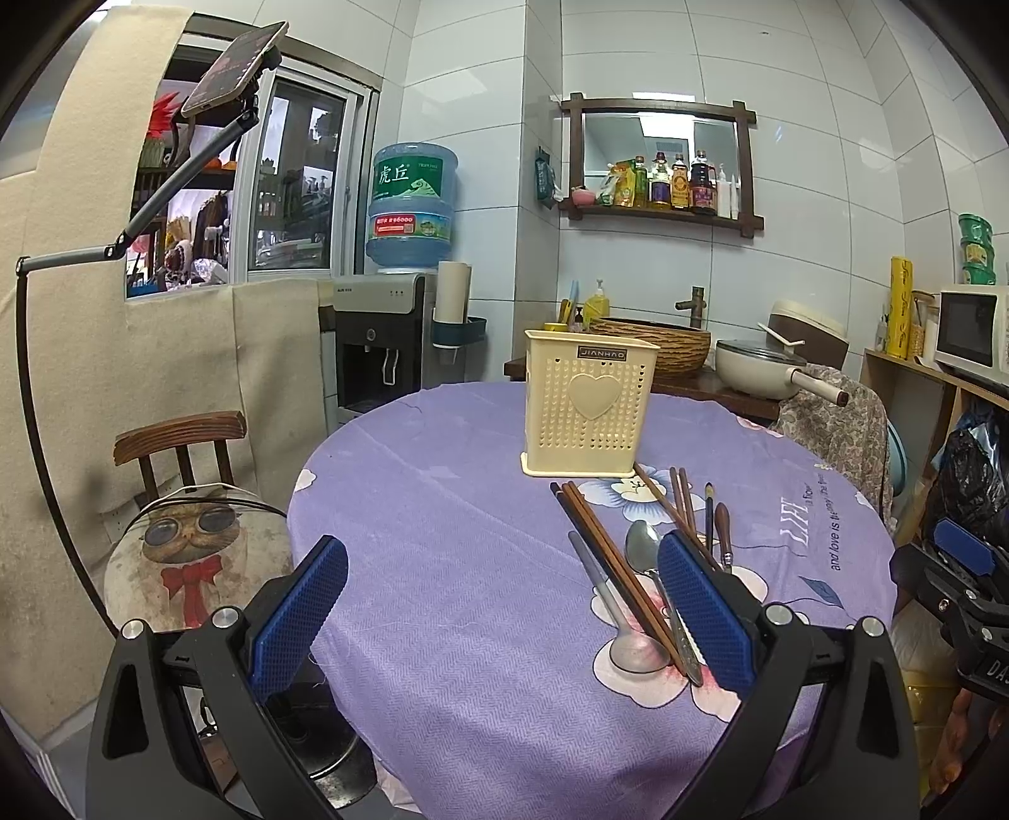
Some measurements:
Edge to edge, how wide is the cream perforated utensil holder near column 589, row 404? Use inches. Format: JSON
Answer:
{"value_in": 5.2}
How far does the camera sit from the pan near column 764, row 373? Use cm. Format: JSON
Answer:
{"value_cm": 81.3}
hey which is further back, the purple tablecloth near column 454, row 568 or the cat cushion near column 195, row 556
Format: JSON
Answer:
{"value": "cat cushion"}
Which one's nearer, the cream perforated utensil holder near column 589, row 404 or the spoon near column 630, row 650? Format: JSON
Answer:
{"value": "spoon"}
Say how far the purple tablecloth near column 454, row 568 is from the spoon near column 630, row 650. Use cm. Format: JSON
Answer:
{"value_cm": 14.1}
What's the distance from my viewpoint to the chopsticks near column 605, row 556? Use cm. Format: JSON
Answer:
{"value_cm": 29.2}
